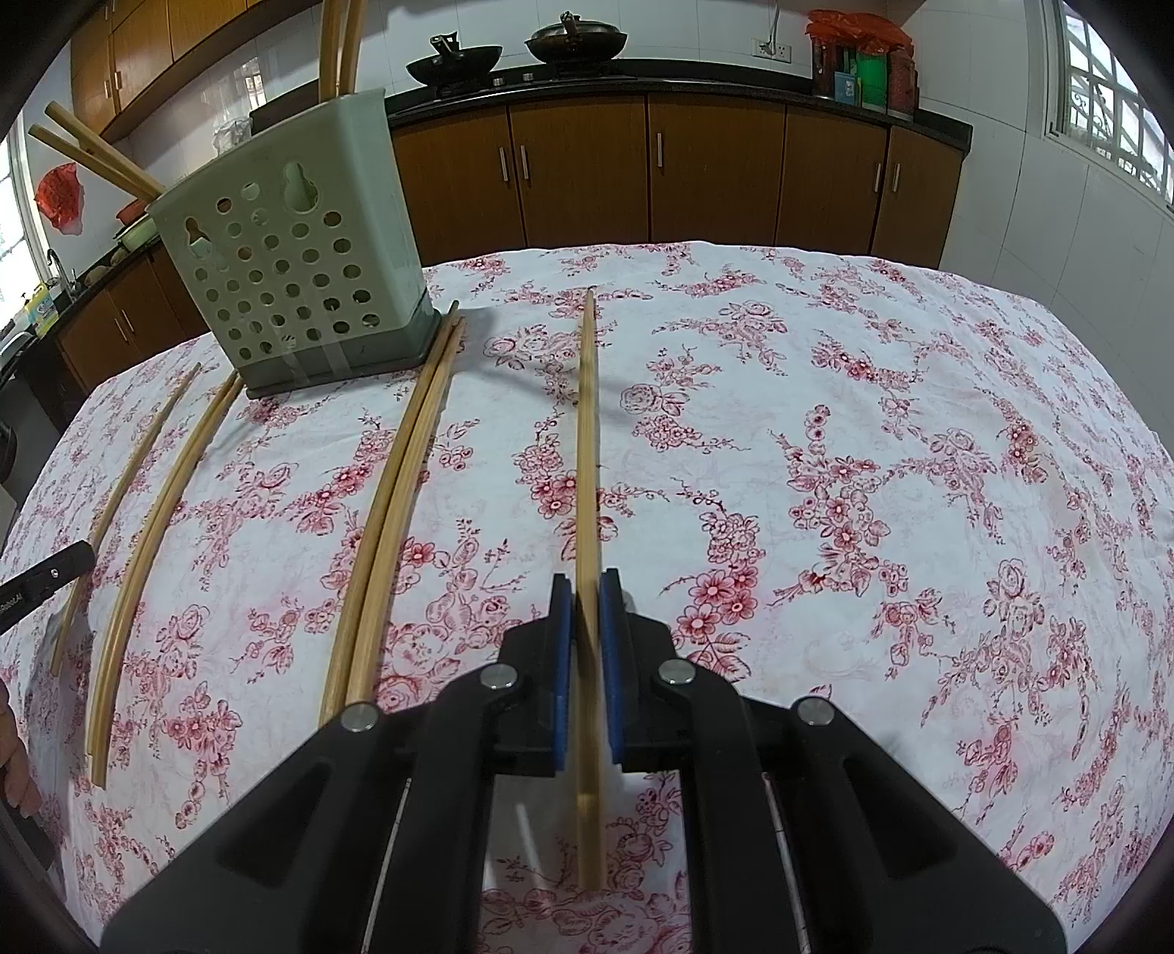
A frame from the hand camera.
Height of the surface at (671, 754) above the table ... 4.7 centimetres.
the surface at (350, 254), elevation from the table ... 7.0 centimetres.
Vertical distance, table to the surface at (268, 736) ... 0.0 centimetres.
